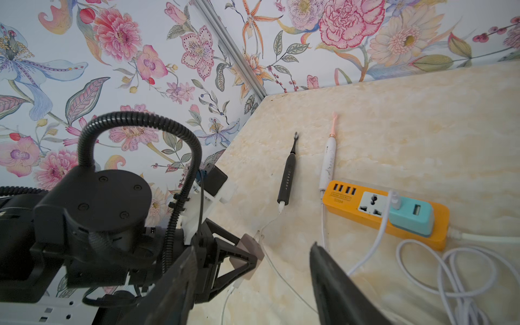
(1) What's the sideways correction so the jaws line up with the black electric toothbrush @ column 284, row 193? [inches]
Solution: 2.6 in to the right
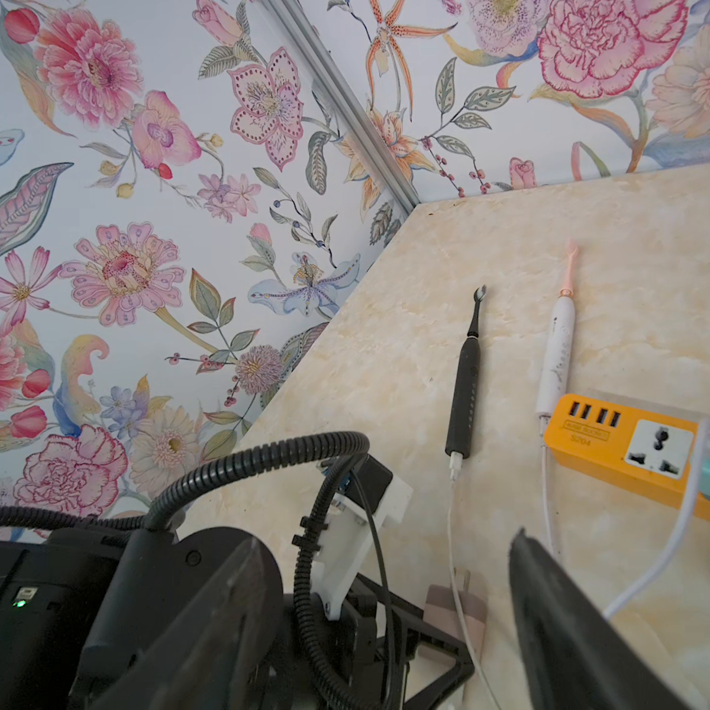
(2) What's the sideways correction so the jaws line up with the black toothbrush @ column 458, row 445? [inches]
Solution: 2.6 in to the right
